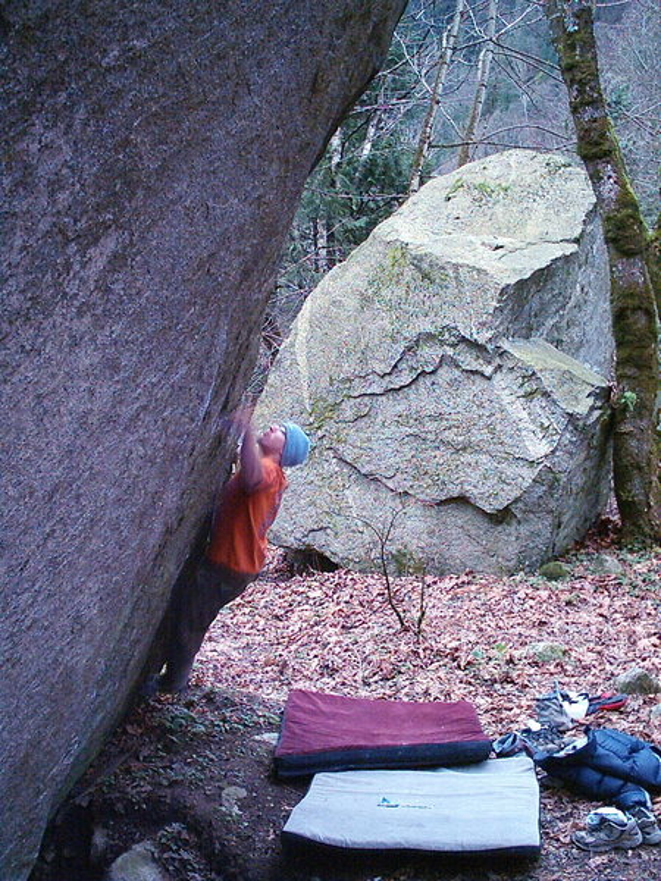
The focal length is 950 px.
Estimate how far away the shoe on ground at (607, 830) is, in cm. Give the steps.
Endpoints: (572, 838), (641, 831)
True size ≈ 31.4 cm
Size in the image = √((641 - 572)² + (838 - 831)²) = 69 px
Distance = focal length · true size / size in the image = 950 · 31.4 / 69 = 432.3 cm
